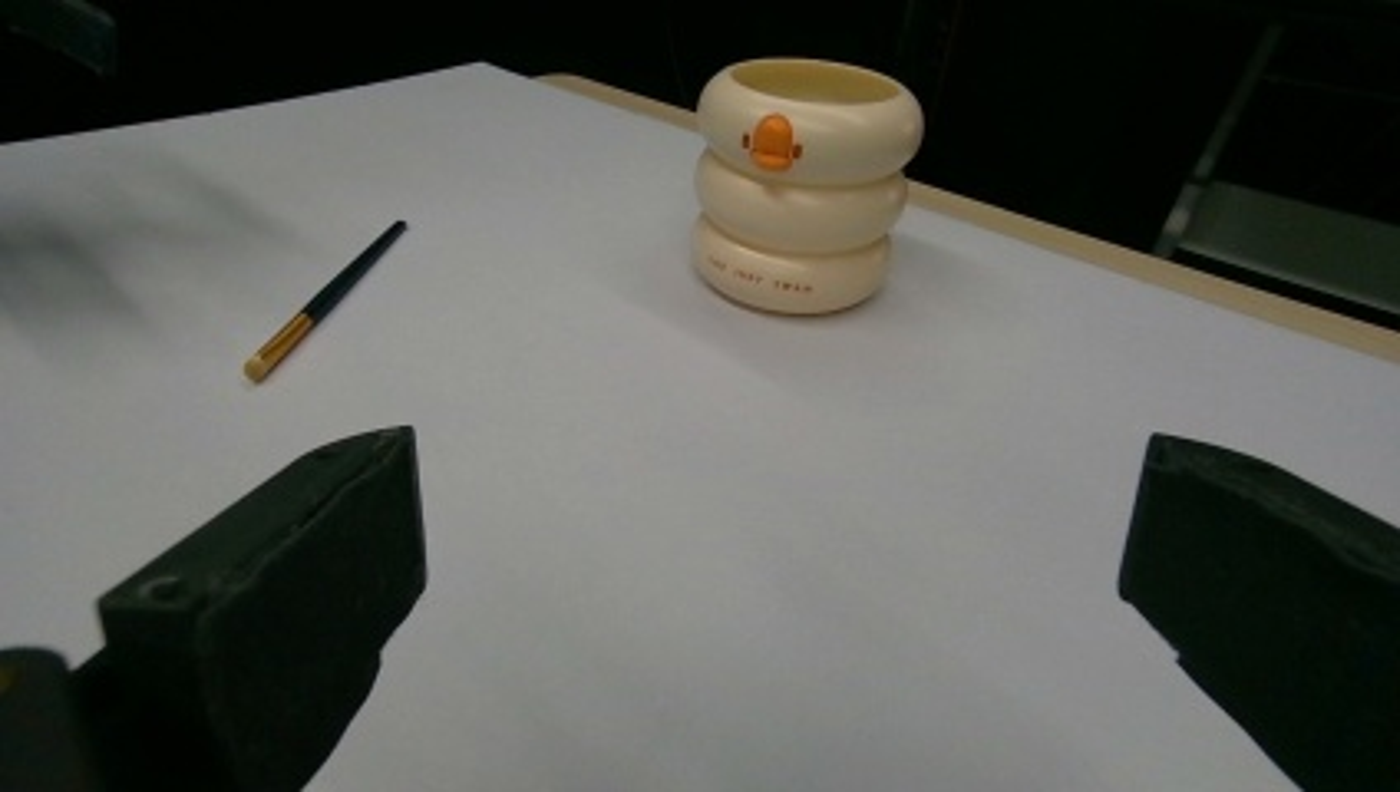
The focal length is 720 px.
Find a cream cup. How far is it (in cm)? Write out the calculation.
Pixel: (810, 123)
Edges: (698, 122), (922, 122)
Apparent size = 922 - 698 = 224 px
True size ≈ 9.8 cm
Depth = focal length * true size / apparent size = 720 * 9.8 / 224 = 31.5 cm
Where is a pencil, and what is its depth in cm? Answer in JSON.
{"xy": [331, 292], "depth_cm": 34.1}
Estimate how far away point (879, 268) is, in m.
0.35
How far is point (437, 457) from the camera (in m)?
0.26
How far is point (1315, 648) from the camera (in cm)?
6.5
